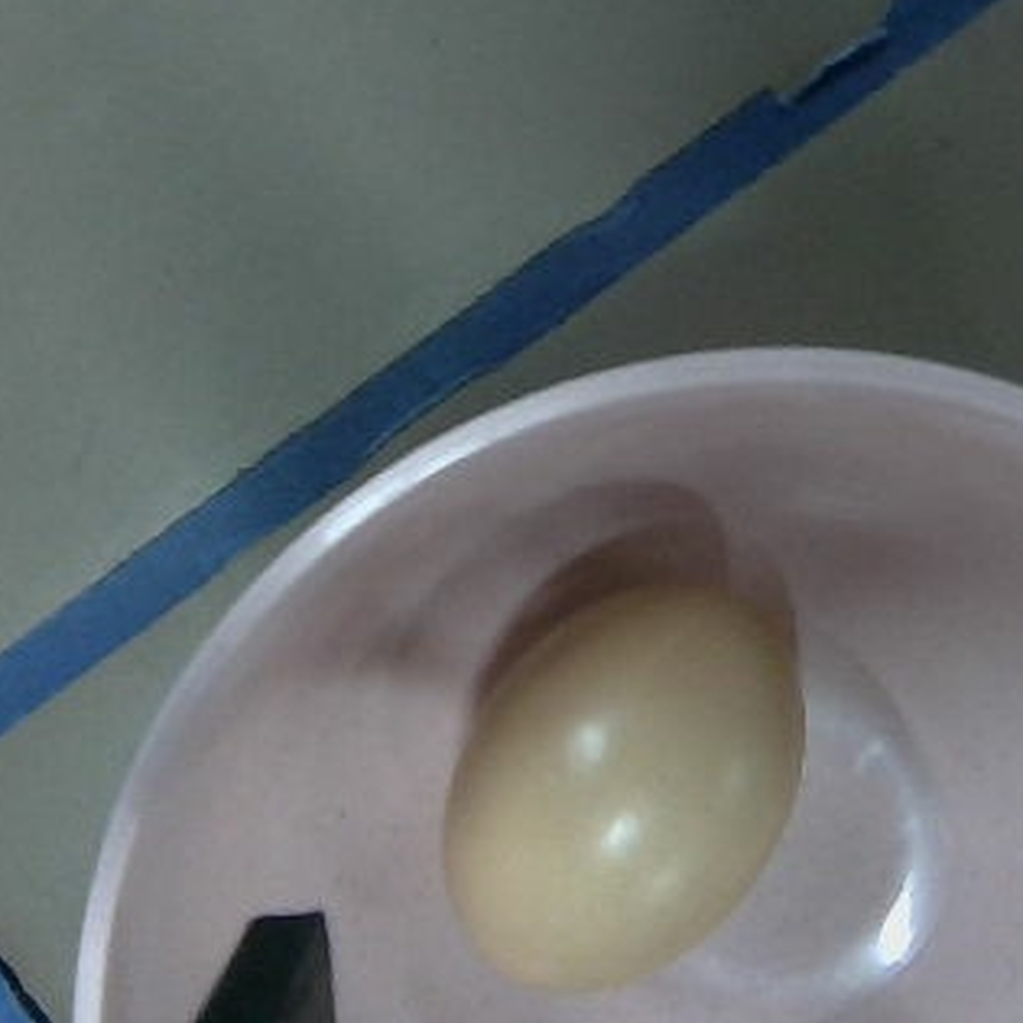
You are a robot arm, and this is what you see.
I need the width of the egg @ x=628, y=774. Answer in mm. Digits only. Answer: 43
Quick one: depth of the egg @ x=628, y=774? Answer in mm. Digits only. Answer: 191
